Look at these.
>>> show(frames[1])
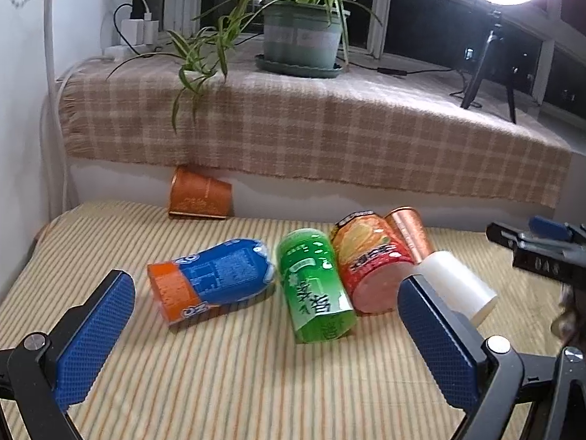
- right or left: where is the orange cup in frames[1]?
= left
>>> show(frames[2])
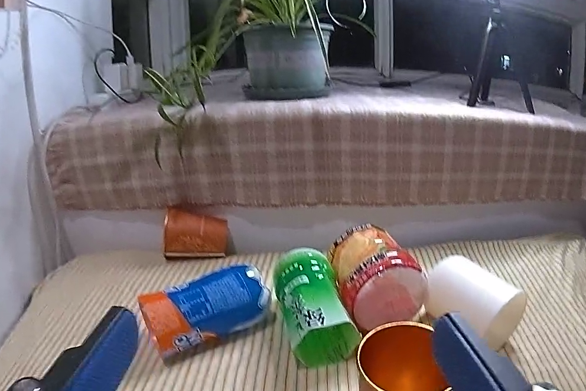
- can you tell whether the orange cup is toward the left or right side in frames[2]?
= right
